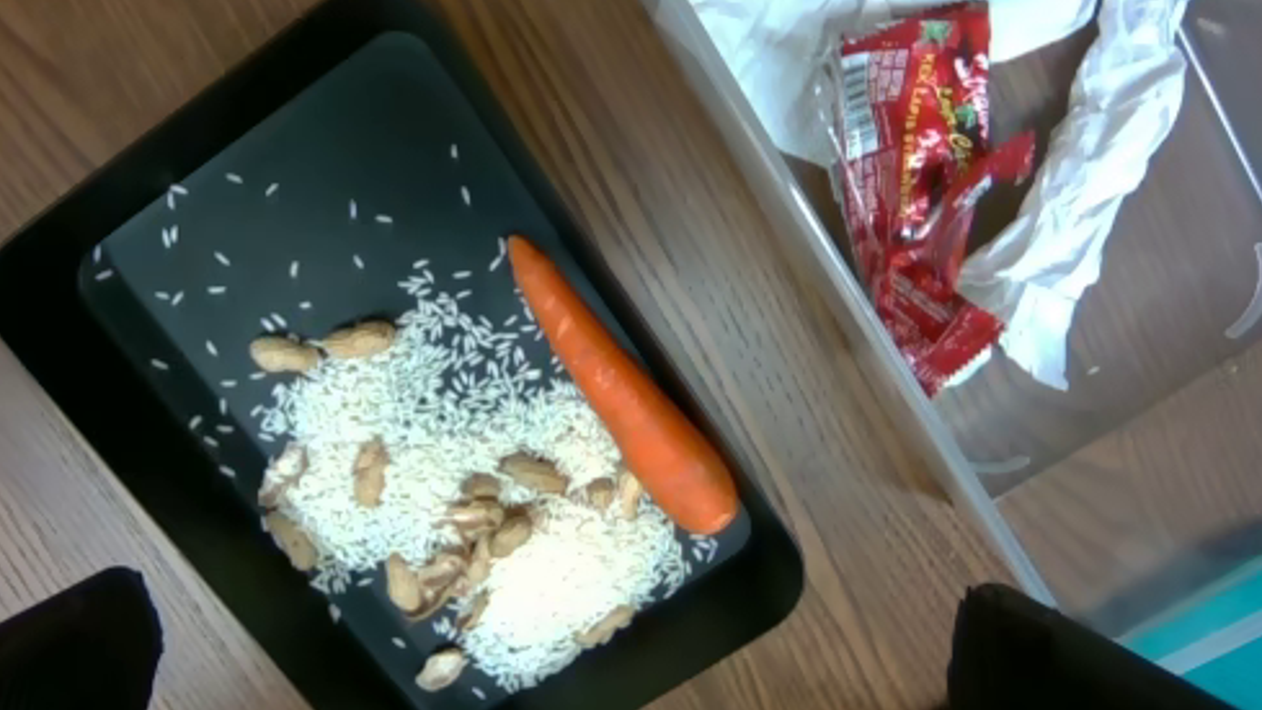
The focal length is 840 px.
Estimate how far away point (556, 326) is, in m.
0.31
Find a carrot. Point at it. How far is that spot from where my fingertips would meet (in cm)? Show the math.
Where the fingertips would meet: at (551, 618), depth ≈ 9.5 cm
Carrot: at (672, 458), depth ≈ 31.3 cm
Forward = object depth - fingertip depth = 31.3 - 9.5 = 21.8 cm
Right of the fingertips ≈ 4.3 cm
Down from the fingertips ≈ 1.7 cm
Distance = sqrt(forward^2 + right^2 + down^2) = sqrt(21.8^2 + 4.3^2 + 1.7^2) = 22.3 cm
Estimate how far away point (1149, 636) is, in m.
0.35
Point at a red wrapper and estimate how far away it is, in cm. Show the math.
Position in the image: (925, 163)
Edges: (936, 9), (936, 388)
Size in the image = 388 - 9 = 379 px
Actual size ≈ 13.0 cm
Depth = focal length * actual size / size in the image = 840 * 13.0 / 379 = 28.8 cm
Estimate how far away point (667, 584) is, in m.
0.35
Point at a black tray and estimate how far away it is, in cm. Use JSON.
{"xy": [367, 76], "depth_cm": 30.8}
